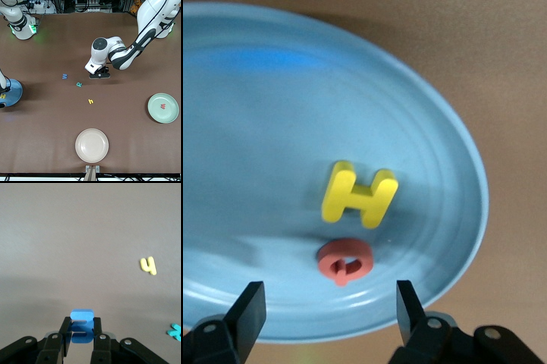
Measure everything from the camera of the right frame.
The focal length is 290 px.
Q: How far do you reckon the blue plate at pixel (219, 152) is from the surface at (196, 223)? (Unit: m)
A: Approx. 0.05 meters.
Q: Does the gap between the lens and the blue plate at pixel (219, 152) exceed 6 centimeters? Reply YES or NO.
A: YES.
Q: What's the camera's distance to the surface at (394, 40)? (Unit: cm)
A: Approx. 10 centimeters.
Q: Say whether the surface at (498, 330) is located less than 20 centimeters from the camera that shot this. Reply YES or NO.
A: YES.
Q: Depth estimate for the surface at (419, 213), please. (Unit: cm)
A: Approx. 15 centimeters.
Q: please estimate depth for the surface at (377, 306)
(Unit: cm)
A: Approx. 19 centimeters.
